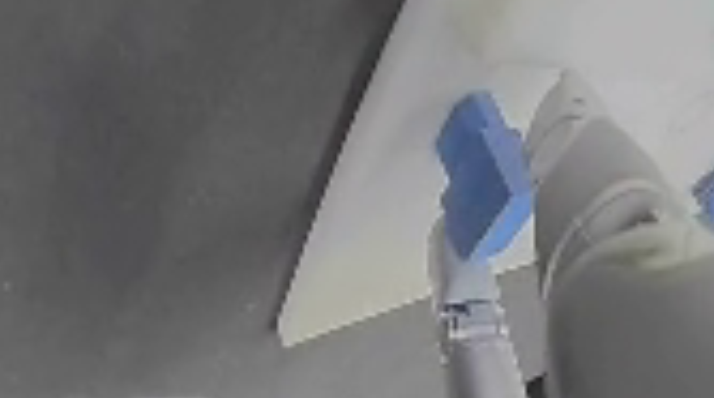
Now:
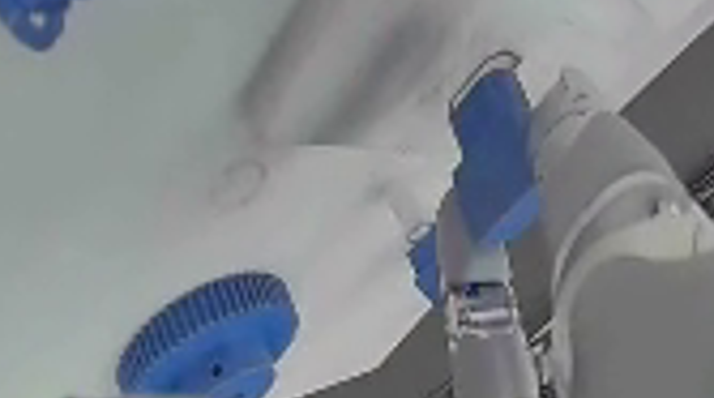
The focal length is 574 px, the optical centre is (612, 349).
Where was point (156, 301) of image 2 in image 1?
out of view
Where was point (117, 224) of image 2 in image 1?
out of view
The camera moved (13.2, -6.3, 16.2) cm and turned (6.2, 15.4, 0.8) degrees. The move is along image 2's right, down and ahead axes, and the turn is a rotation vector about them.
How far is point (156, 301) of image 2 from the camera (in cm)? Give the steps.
In image 1: out of view, so can't triangulate
Depth ≈ 13.0 cm
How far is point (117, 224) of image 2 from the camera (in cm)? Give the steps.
In image 1: out of view, so can't triangulate
Depth ≈ 9.9 cm
